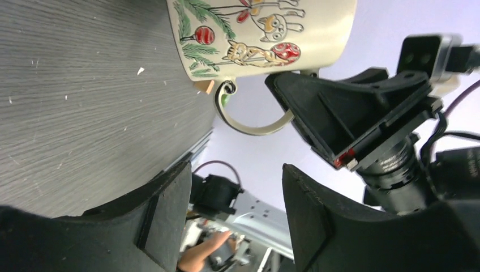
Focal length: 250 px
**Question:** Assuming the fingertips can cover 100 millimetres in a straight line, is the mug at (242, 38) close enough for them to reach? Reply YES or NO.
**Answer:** YES

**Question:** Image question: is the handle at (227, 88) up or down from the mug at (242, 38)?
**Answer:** down

